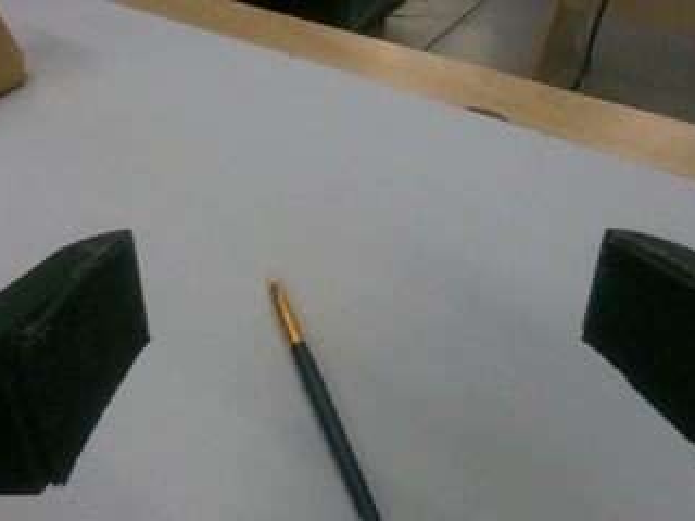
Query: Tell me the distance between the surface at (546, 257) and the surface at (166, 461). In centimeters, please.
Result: 19.6
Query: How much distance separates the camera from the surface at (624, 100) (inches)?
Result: 62.0
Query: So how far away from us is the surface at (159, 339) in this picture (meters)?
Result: 0.207
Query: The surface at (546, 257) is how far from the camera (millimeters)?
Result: 241
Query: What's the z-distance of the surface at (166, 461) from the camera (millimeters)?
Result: 174
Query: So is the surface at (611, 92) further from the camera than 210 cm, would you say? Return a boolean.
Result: false
